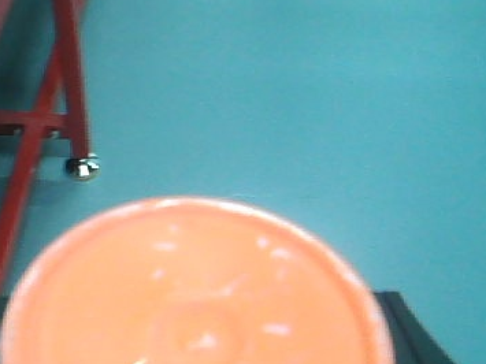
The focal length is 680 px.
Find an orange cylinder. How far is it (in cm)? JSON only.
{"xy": [195, 340], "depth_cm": 9.5}
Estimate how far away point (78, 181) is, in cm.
151.5
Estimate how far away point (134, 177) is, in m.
1.525
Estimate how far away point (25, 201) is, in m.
1.432
